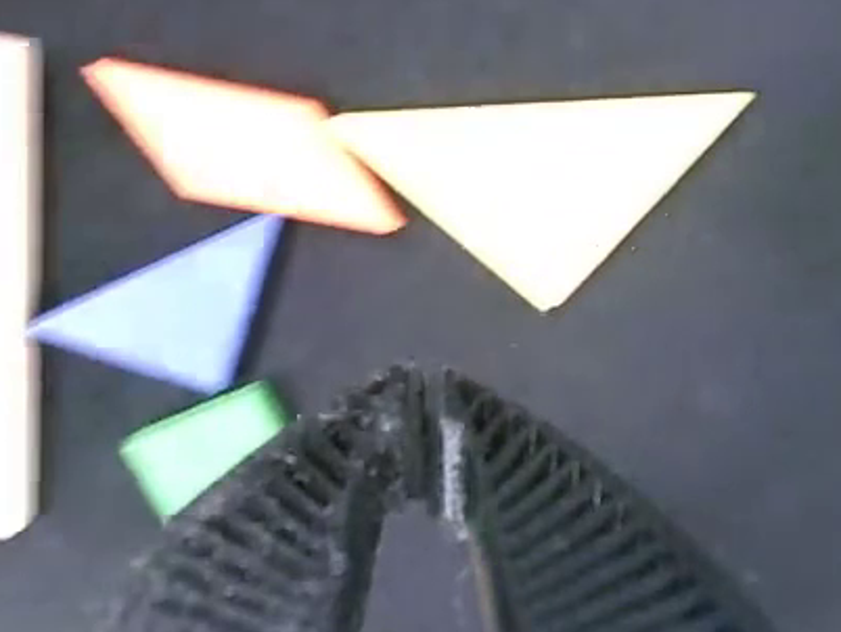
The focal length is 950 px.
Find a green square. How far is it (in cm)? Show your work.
Position in the image: (201, 444)
Edge pixels: (138, 483), (279, 398)
Size in the image = √((279 - 138)² + (483 - 398)²) = 165 px
Physical size ≈ 4.3 cm
Distance = focal length · physical size / size in the image = 950 · 4.3 / 165 = 24.8 cm
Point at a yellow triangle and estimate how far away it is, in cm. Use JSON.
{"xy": [540, 176], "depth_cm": 23.3}
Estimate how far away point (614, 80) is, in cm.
23.0
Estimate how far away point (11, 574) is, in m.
0.25
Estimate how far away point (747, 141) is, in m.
0.24
